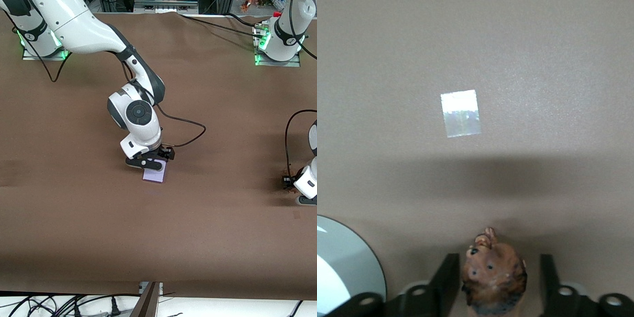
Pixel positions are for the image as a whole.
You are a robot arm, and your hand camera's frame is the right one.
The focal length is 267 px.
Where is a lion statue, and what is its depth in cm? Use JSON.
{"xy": [492, 279], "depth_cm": 12.3}
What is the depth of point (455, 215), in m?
0.19
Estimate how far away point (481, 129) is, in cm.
18.1
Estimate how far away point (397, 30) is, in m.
0.17
